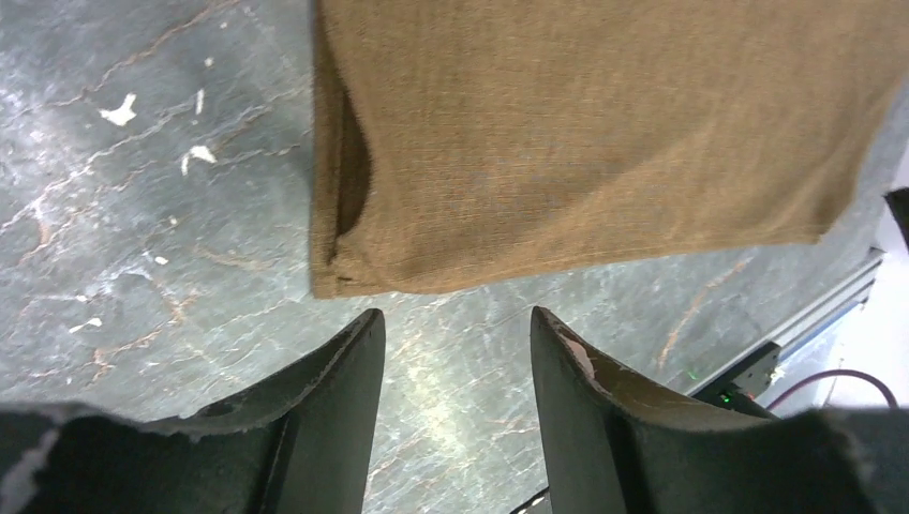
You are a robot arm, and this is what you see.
Left or right: which way must the jaws travel to line up with the cloth at [556, 134]?
Options: left | right

right

From the tips of the fingers, how far forward along the approach axis is the cloth at [556, 134]?
Options: 11.5 cm | 22.3 cm

11.5 cm

